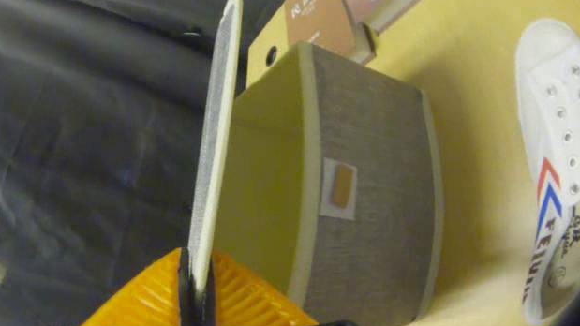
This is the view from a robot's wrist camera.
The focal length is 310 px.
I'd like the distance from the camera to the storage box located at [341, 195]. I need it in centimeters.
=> Around 20.9 cm.
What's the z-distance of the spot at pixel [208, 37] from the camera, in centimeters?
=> Maybe 97.9 cm.
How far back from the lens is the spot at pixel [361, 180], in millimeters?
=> Maybe 225 mm.
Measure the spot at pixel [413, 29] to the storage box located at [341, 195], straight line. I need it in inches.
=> It comes to 10.9 in.
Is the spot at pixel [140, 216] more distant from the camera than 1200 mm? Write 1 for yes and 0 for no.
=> 0
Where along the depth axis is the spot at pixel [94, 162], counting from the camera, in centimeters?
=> It's roughly 78.8 cm from the lens.
